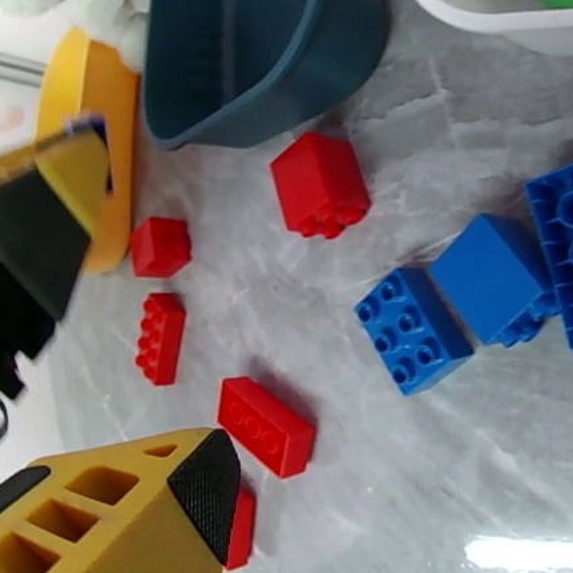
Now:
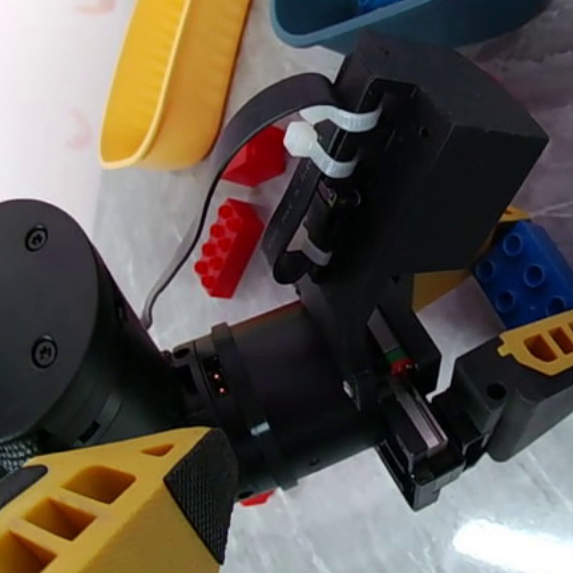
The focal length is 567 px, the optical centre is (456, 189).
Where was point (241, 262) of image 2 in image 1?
[173, 350]
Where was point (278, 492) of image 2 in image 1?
[256, 552]
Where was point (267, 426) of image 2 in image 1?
hidden
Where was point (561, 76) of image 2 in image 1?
[404, 128]
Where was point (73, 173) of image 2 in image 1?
hidden
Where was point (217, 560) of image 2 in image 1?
on the gripper
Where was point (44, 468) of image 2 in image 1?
on the gripper
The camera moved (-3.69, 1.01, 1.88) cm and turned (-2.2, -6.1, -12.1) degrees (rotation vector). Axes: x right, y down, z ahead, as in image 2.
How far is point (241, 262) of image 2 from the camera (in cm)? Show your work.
In image 1: (173, 350)
Lens distortion: too large to triangulate
Estimated depth ≈ 36.2 cm
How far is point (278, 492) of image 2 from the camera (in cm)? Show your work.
In image 1: (256, 552)
Lens distortion: too large to triangulate
Estimated depth ≈ 30.8 cm
